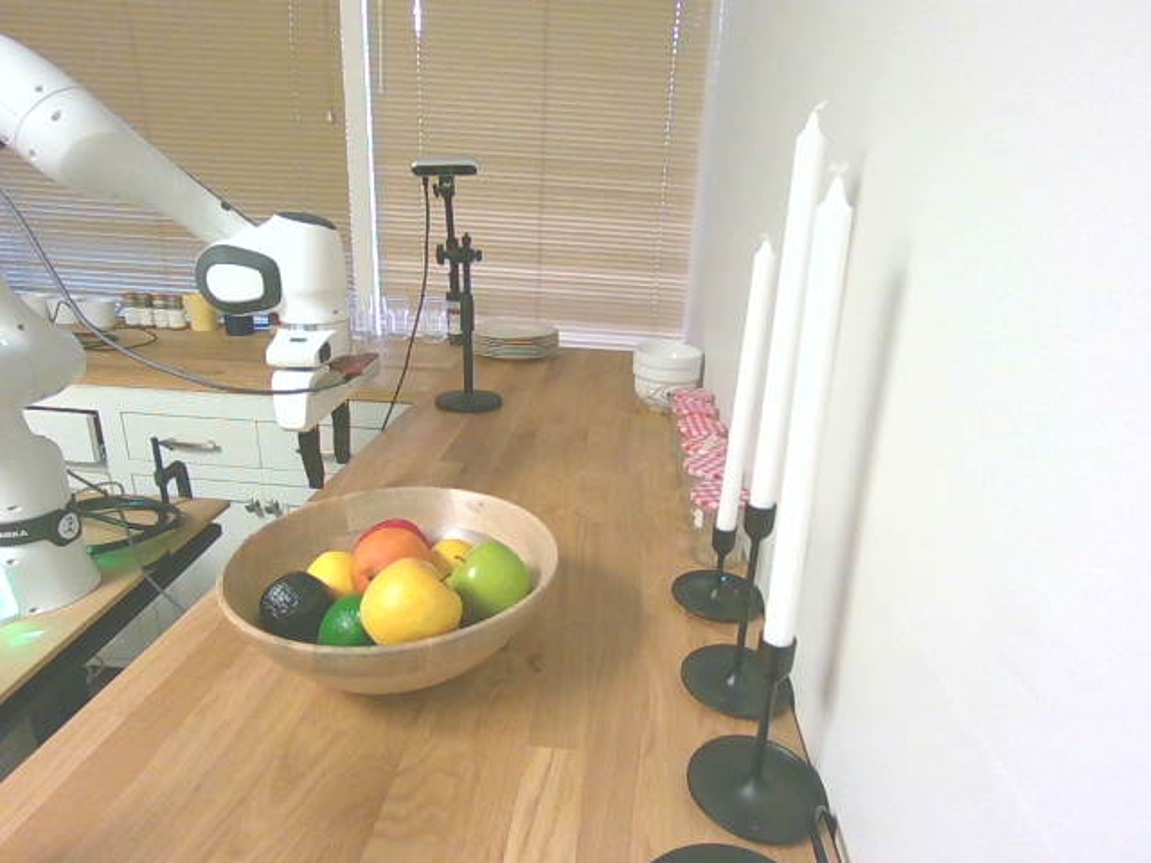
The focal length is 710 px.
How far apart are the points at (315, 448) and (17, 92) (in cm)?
50.3
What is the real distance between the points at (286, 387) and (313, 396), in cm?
4.1
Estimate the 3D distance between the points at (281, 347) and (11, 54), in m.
0.421
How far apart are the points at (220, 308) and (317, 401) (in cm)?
16.1
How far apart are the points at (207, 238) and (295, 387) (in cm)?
28.2
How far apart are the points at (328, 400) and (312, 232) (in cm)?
21.4
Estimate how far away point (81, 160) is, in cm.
81.3
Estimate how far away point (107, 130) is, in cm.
82.0
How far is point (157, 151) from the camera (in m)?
0.887
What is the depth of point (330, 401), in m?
0.937
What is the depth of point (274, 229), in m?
0.852
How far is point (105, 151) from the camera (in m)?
0.822
